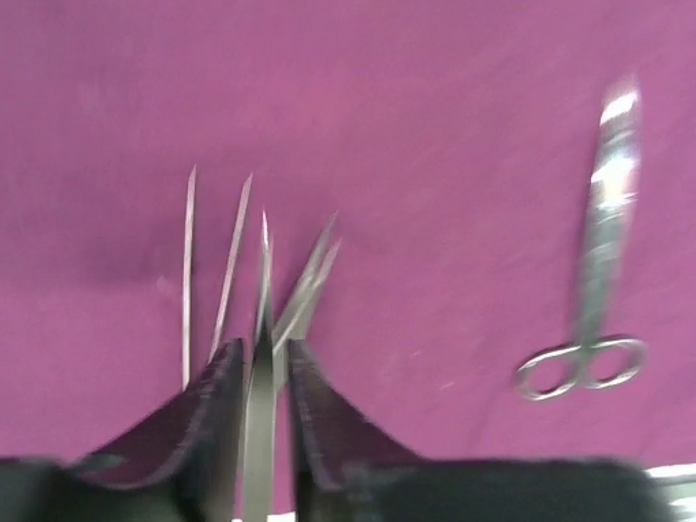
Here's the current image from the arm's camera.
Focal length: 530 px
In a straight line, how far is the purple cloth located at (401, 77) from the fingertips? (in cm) ~8.9 centimeters
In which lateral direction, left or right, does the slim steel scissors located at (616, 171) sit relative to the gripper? right
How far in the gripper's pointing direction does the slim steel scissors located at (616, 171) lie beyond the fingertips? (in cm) ~6.2 centimeters
